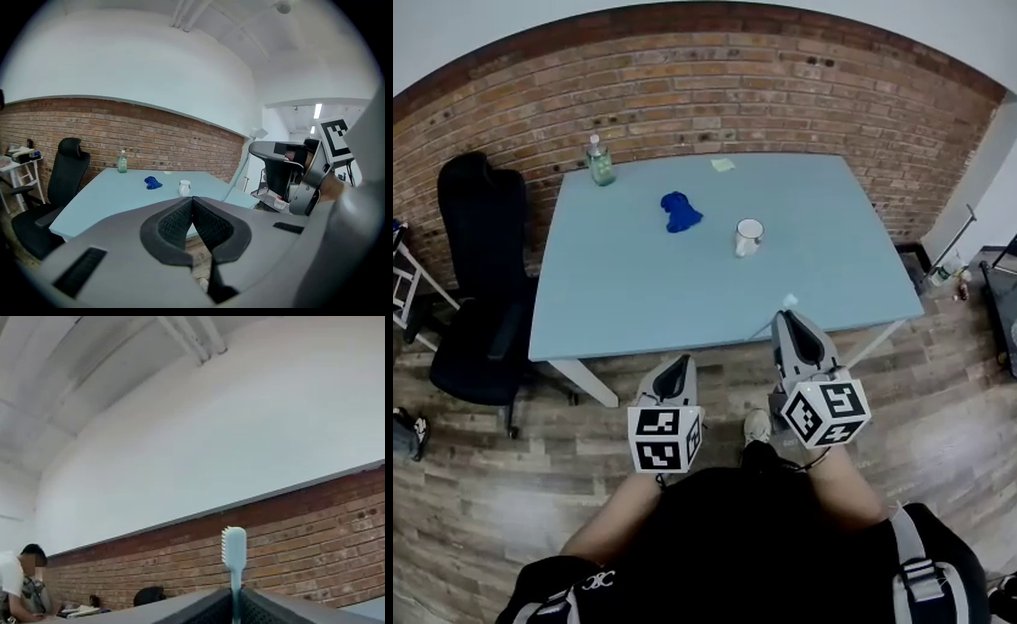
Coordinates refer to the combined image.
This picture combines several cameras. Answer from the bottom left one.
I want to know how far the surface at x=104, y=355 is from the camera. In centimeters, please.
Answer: 192.3 centimeters, roughly.
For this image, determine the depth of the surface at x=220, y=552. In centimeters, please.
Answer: The depth is 107.1 centimeters.
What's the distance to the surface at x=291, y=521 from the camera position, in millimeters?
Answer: Its depth is about 899 millimeters.
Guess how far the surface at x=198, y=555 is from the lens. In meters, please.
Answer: Somewhere near 1.150 meters.
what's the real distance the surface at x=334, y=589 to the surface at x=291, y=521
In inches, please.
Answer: 17.6 inches or so.
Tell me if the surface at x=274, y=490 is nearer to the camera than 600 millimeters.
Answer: No
